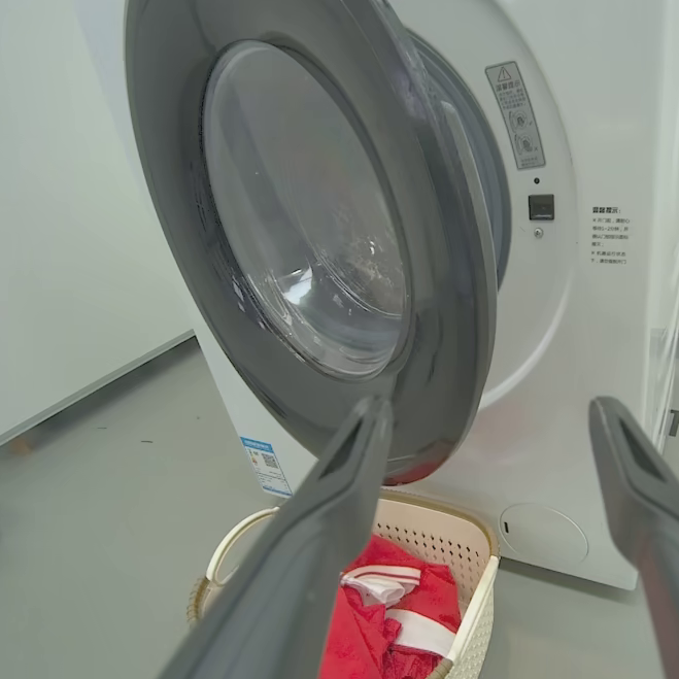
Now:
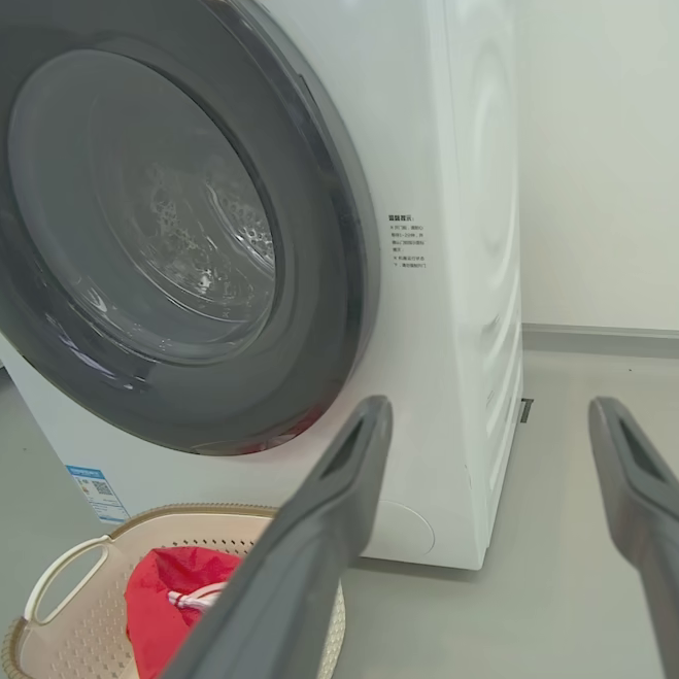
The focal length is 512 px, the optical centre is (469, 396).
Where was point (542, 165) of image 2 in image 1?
out of view
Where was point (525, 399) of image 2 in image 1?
[674, 410]
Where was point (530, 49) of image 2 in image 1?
out of view
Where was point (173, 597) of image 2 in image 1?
[334, 574]
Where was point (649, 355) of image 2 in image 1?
out of view
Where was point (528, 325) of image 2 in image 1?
out of view
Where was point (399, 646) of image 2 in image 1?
[540, 656]
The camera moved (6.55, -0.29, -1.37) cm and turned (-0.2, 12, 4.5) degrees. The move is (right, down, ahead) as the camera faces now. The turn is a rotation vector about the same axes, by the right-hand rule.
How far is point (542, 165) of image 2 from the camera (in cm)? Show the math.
Same point in image 1: out of view, so can't triangulate
Estimated depth ≈ 94.3 cm
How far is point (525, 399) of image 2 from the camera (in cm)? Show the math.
Same point in image 1: (674, 410)
Lens distortion: small
Corrected for the turn = (674, 410) rotated by (0.2, -12, -4.5) degrees = (558, 396)
Disparity in x = 558 − 525 = 33 px
Pixels from centre = 558 − 469 = 89 px
Depth = (focal length × move right − pixels from centre × move ahead) ÷ disparity = (512 × 6.55 − 89 × (-1.37)) ÷ 33 = (3353.6 − (-121.93)) ÷ 33 = 3475.53 ÷ 33 = 105.3 cm
